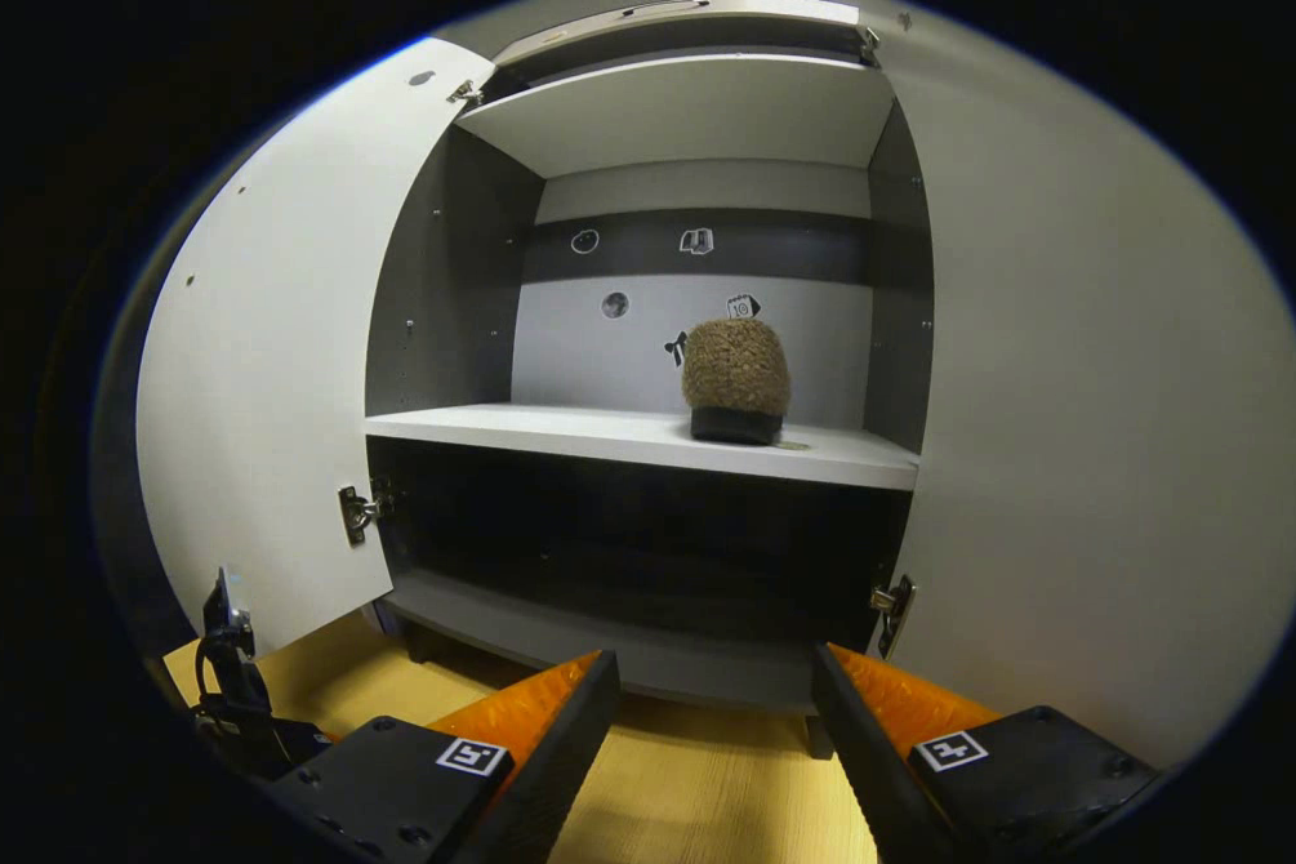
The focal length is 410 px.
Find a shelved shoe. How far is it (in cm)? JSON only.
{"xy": [735, 381], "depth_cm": 24.3}
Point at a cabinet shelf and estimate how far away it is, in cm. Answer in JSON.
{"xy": [551, 432], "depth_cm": 27.1}
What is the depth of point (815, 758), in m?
0.287
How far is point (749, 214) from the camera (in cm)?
44.5
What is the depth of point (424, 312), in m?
0.345
